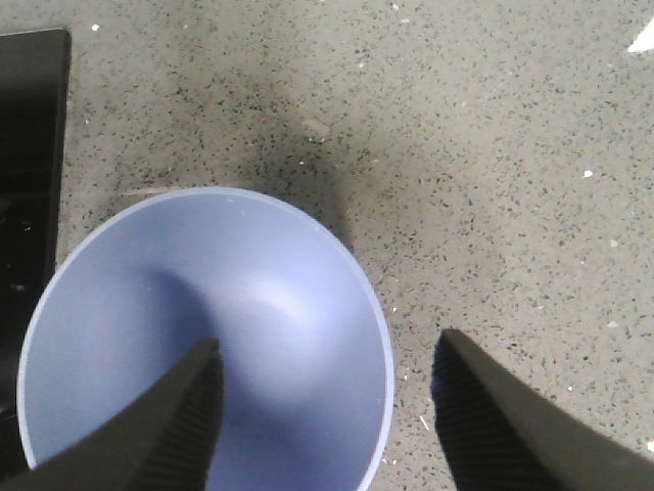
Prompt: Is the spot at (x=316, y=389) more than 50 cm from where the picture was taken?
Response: nope

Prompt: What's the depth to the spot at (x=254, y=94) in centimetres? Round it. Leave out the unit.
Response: 30

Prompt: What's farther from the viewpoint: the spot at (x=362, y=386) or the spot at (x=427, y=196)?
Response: spot at (x=427, y=196)

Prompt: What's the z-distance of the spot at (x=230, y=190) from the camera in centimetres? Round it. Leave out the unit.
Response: 21

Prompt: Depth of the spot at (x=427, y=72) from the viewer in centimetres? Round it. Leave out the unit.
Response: 29

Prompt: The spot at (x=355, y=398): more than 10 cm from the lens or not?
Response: yep

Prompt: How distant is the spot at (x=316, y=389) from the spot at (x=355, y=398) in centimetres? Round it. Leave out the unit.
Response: 3

